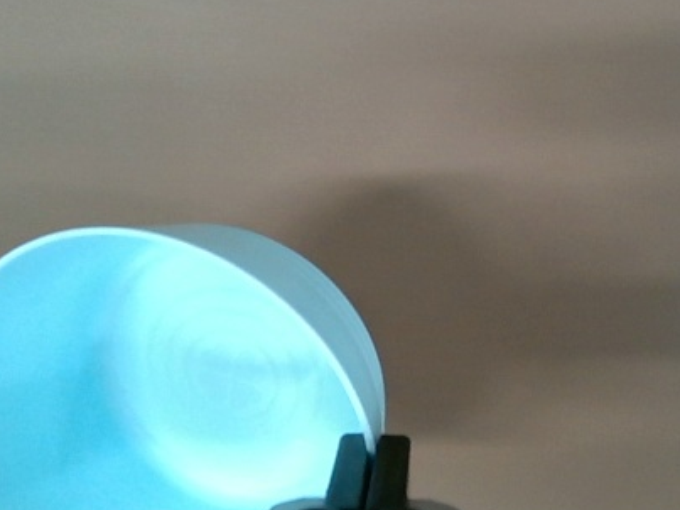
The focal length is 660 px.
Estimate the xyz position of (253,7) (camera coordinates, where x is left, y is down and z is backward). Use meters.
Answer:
(0.031, -0.090, -0.239)

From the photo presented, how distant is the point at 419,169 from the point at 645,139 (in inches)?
3.26

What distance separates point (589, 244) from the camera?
0.783 feet

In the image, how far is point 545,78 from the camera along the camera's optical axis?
22.2cm

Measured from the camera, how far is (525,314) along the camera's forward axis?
25.5 centimetres

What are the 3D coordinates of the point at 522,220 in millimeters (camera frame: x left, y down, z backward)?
(-69, -13, -241)

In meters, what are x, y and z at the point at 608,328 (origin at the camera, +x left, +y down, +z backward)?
(-0.106, 0.029, -0.249)

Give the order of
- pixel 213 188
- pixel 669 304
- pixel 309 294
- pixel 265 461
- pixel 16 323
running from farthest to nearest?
pixel 213 188 > pixel 669 304 > pixel 265 461 > pixel 16 323 > pixel 309 294

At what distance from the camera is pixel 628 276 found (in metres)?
0.24

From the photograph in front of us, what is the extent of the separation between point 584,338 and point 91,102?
218 millimetres

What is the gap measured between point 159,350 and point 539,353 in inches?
5.79

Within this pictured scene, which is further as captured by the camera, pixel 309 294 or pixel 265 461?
pixel 265 461

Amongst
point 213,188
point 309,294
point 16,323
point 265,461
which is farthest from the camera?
point 213,188

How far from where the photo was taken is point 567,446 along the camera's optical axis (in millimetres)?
274

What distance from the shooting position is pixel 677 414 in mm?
257

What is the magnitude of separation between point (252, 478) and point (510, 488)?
138mm

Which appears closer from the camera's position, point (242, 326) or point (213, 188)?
point (242, 326)

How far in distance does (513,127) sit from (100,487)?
17.5 cm

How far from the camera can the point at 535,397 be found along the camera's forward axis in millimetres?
268

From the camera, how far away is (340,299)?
0.17 metres

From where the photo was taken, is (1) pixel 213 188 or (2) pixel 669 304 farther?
(1) pixel 213 188

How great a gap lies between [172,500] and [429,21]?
0.18 metres

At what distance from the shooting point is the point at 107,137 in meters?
0.27
